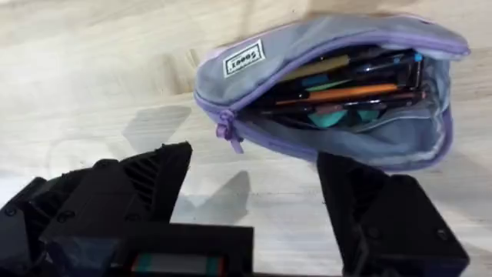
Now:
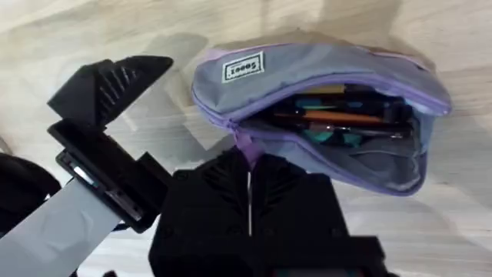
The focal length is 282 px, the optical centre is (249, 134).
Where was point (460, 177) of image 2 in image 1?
[456, 154]
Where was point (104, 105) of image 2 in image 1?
moved
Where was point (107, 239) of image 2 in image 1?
hidden
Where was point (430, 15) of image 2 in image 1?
out of view
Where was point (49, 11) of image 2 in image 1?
out of view
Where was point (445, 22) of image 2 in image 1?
out of view
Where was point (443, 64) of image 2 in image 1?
hidden
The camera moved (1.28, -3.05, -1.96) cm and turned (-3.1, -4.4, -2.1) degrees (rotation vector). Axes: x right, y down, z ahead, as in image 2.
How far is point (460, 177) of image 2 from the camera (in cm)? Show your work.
Match in image 1: (456, 154)
Lens distortion: small
Without the rotation = (456, 154) rotated by (3.1, 4.4, 2.1) degrees = (490, 148)
Disparity in x = 490 − 460 = 30 px
Pixels from centre = 490 − 249 = 241 px
Depth = (focal length × move right − pixels from centre × move ahead) ÷ disparity = (282 × 1.28 − 241 × (-1.96)) ÷ 30 = (360.96 − (-472.36)) ÷ 30 = 833.32 ÷ 30 = 27.8 cm
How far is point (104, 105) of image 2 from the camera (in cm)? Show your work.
Match in image 1: it moved, so can't triangulate
Depth ≈ 23.1 cm
